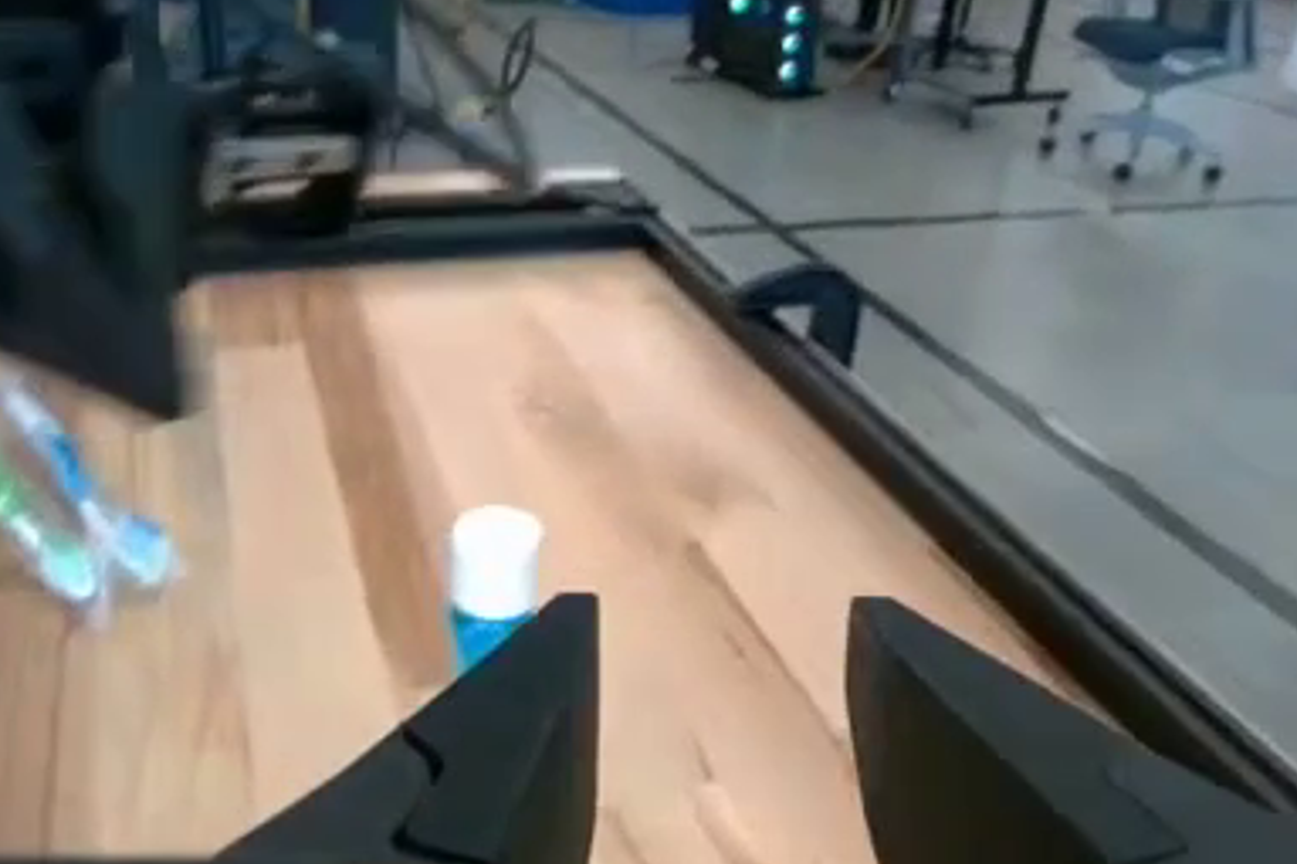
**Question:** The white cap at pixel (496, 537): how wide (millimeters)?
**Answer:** 21

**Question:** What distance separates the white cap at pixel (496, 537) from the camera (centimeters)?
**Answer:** 27.6

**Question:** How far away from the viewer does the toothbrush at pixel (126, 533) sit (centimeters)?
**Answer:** 41.3

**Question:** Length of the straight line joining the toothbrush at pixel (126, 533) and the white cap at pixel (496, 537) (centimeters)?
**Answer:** 20.7

